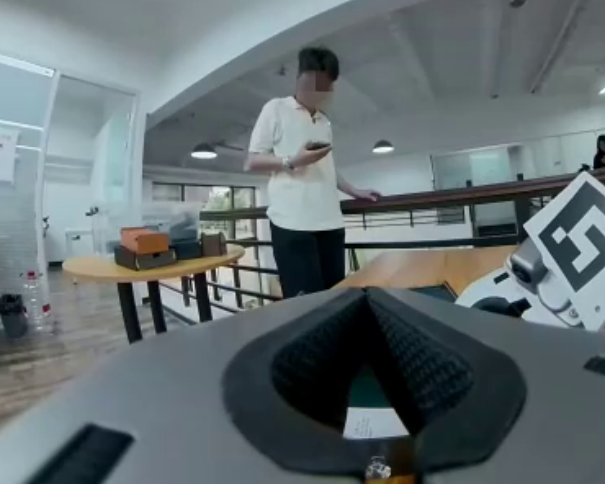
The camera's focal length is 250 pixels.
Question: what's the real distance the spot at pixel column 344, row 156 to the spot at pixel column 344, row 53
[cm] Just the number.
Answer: 345.0

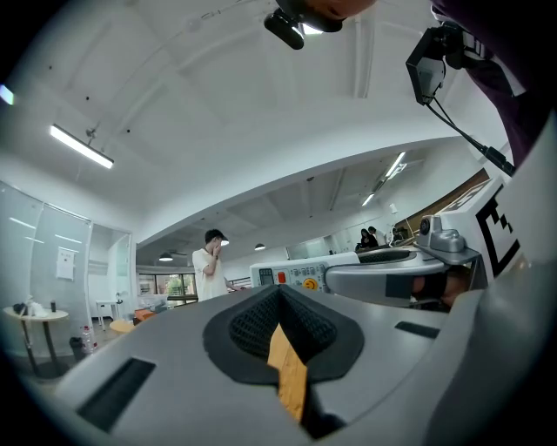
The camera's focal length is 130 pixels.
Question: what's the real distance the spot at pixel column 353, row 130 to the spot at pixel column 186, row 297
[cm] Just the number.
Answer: 353.2

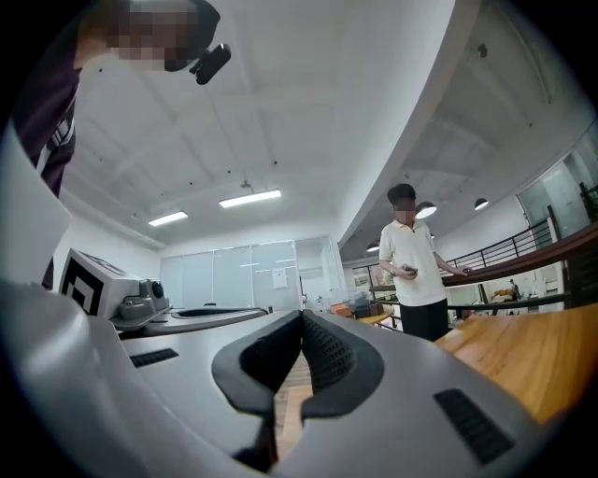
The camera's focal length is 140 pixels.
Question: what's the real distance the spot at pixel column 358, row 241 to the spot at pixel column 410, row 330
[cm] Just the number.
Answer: 560.3

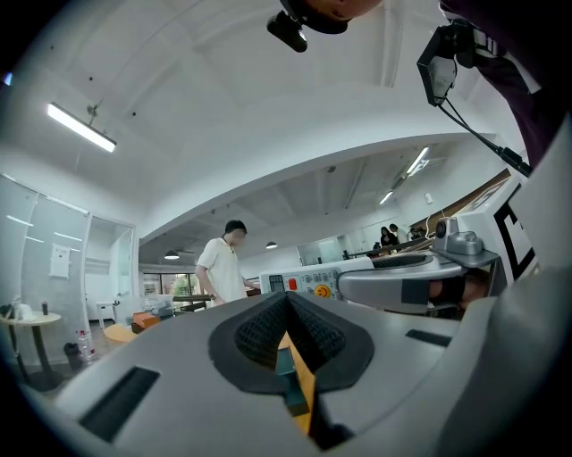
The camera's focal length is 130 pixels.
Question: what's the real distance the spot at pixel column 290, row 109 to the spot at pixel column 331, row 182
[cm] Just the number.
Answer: 320.1

